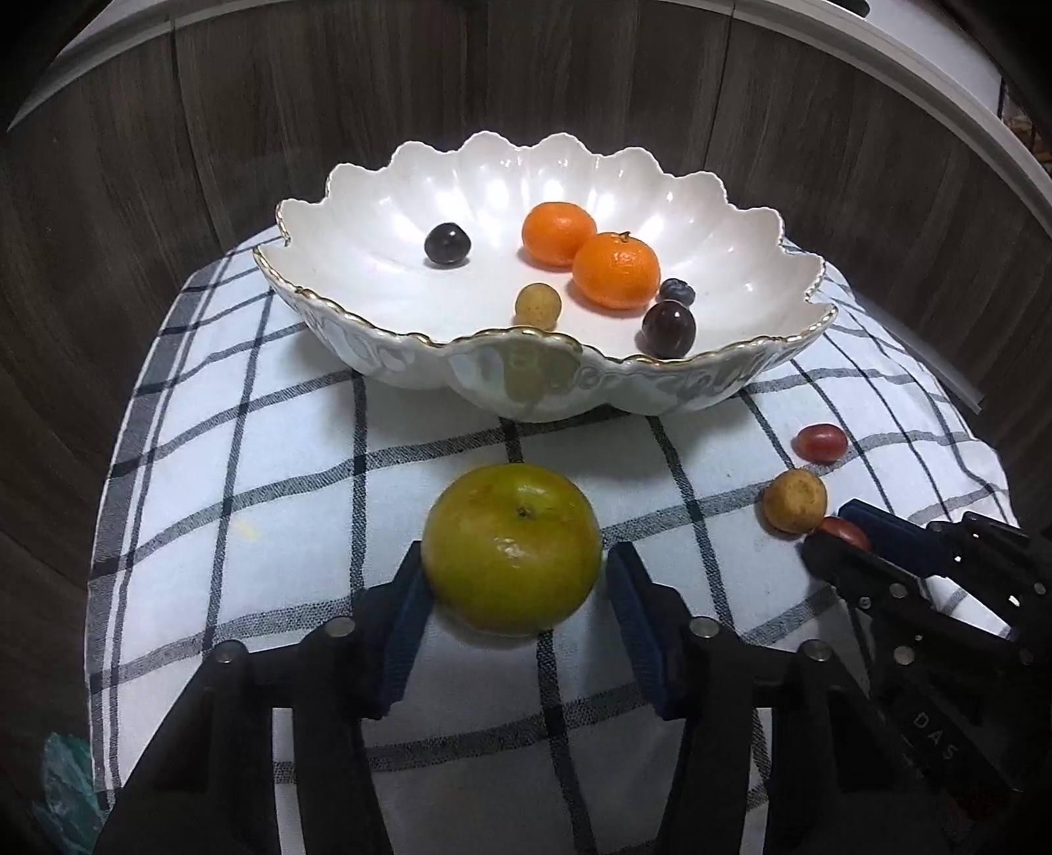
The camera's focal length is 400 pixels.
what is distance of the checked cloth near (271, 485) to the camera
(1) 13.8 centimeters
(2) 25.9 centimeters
(1) 13.8 centimeters
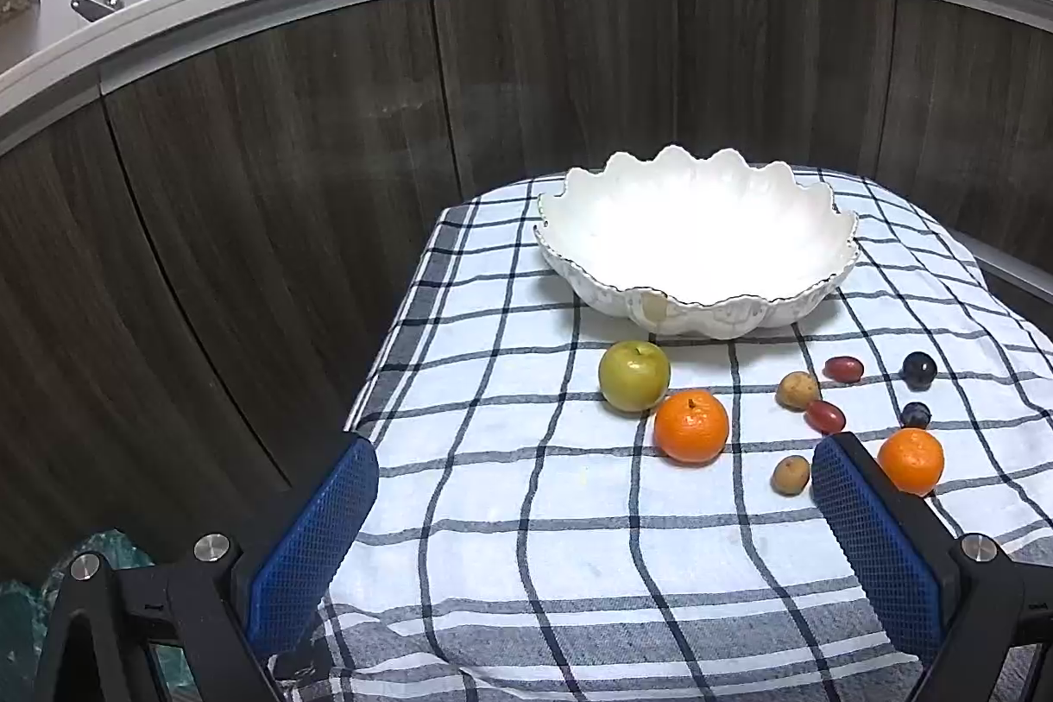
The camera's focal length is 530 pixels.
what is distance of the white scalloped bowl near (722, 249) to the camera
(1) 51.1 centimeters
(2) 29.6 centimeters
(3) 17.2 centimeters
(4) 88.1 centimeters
(1) 51.1 centimeters
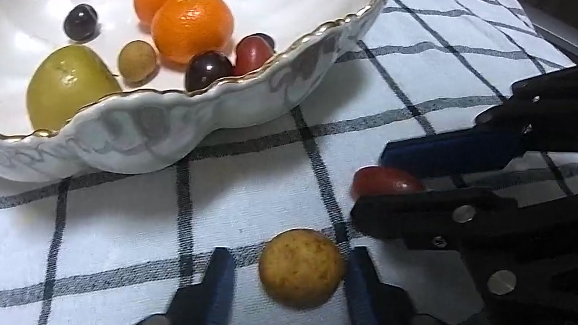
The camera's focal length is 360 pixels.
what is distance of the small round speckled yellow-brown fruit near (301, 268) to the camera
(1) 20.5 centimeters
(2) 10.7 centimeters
(2) 10.7 centimeters
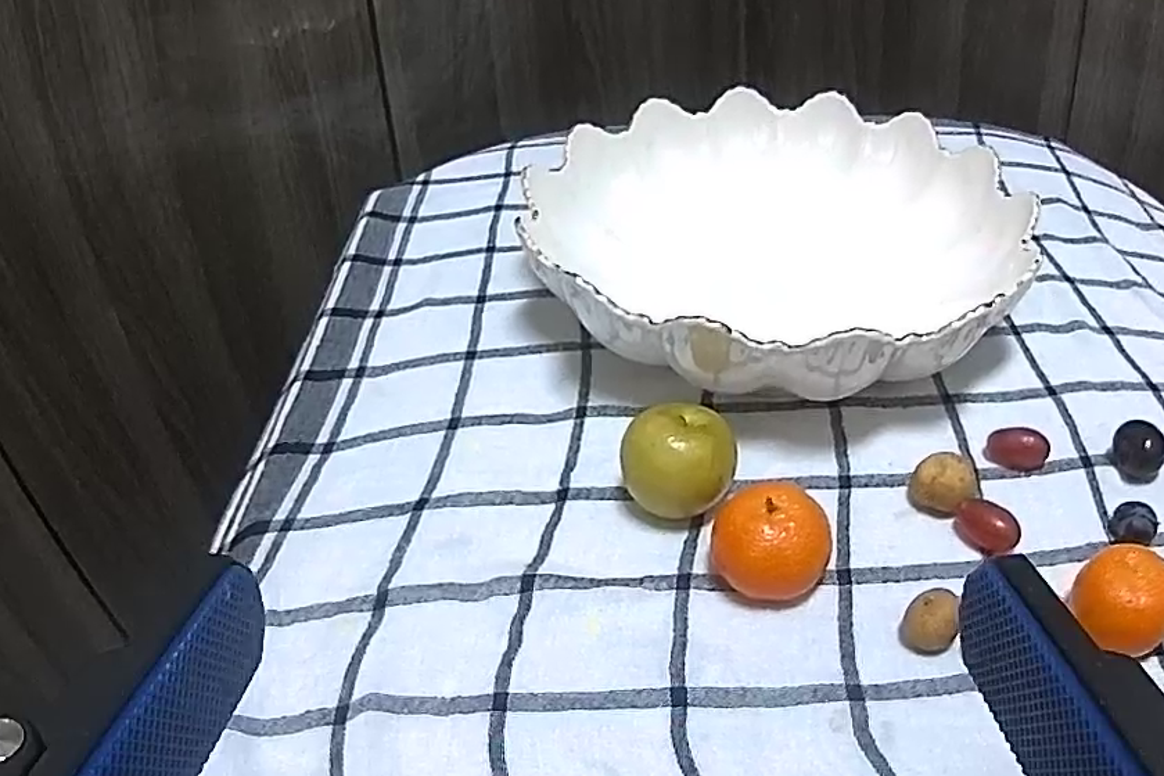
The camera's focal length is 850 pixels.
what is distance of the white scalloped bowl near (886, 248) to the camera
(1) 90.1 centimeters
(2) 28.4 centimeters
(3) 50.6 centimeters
(3) 50.6 centimeters
